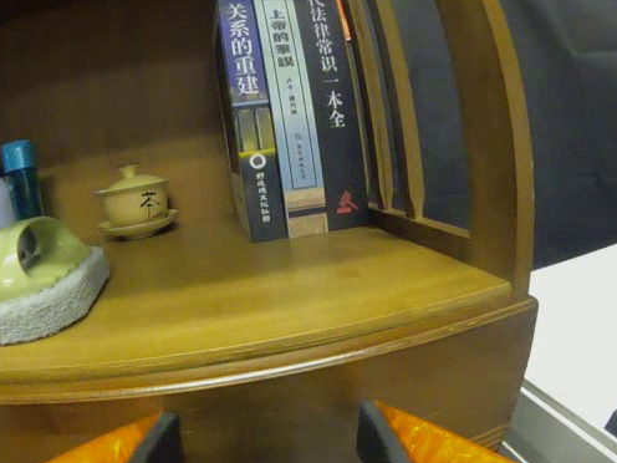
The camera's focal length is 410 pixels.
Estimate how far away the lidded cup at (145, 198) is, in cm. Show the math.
True size ≈ 7.3 cm
Opposite edges: (104, 210), (168, 192)
Size in the image = √((168 − 104)² + (210 − 192)²) = 66 px
Depth = focal length × true size ÷ size in the image = 410 × 7.3 ÷ 66 = 45.3 cm
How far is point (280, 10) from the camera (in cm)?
28.7
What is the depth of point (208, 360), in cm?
15.5
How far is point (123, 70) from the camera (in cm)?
45.8
